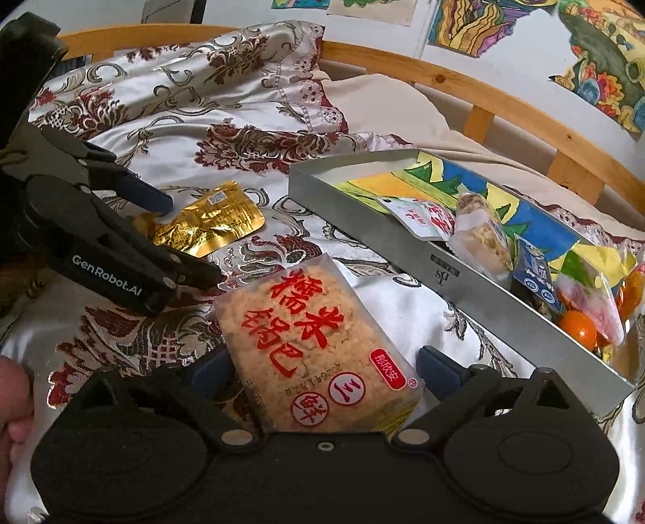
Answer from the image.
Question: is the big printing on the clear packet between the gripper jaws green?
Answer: no, it's red

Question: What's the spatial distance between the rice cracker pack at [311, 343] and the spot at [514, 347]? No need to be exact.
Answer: about 137 millimetres

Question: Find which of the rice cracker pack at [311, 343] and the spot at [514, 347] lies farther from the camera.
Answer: the spot at [514, 347]

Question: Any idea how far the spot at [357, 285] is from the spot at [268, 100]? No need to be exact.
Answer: about 414 millimetres

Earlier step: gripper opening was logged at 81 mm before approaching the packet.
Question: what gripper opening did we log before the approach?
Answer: 81 mm

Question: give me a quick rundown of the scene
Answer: Two black grippers are working over a bed with patterned bedding and a wooden headboard. The near one is around a clear snack packet, and the one at left is by a shiny gold packet. An open grey box with assorted wrapped snacks sits on the right.

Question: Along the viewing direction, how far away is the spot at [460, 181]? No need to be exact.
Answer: about 387 millimetres

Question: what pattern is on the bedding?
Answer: dark red floral and scrollwork

